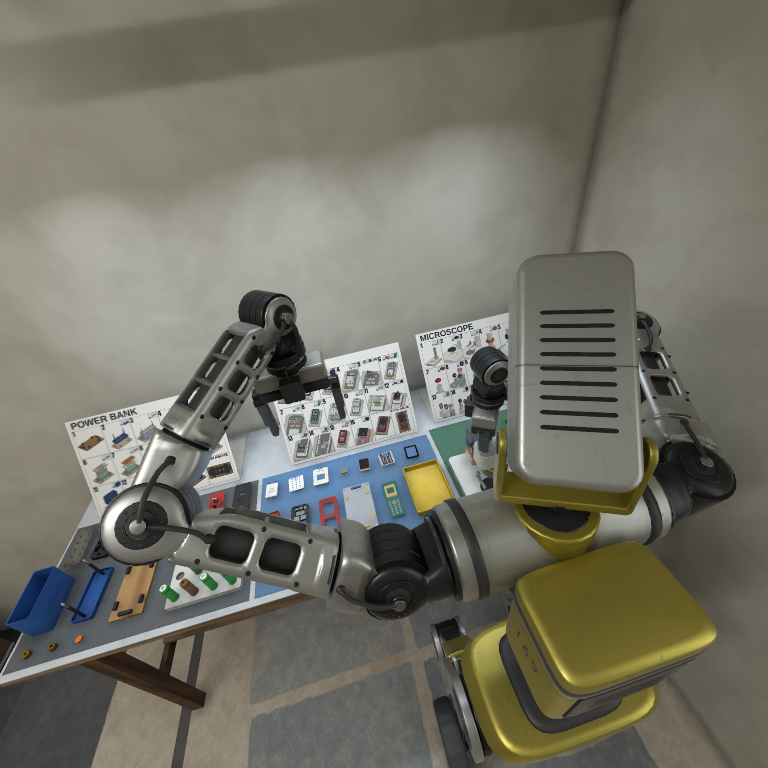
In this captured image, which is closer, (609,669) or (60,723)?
(609,669)

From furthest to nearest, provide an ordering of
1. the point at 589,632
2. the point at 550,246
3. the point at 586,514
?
the point at 550,246
the point at 586,514
the point at 589,632

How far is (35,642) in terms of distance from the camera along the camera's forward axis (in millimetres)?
784

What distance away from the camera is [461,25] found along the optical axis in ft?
2.414

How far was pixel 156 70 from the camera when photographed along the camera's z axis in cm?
67.4

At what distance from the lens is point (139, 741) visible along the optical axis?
1.231m

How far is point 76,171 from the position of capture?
2.406ft

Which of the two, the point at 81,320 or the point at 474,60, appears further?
the point at 81,320

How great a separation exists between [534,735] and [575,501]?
1.309 feet

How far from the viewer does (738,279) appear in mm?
693

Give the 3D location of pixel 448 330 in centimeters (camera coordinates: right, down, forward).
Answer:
(21.1, -17.5, 111.8)

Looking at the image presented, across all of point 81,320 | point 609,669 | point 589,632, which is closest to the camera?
point 609,669

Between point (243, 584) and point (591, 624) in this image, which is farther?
point (243, 584)

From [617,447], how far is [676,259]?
2.436 feet

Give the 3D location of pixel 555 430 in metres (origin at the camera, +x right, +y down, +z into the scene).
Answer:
(0.177, 0.048, 0.353)

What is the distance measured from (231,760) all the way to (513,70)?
2.201m

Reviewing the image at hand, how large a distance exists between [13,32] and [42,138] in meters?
0.157

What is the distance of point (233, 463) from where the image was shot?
1.064m

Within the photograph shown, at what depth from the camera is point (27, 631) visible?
778 mm

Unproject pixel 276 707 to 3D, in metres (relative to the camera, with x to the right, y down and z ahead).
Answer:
(-0.393, 1.183, 1.252)

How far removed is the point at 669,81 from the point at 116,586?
1724 mm

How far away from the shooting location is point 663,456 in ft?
1.609

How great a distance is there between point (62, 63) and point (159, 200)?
246mm
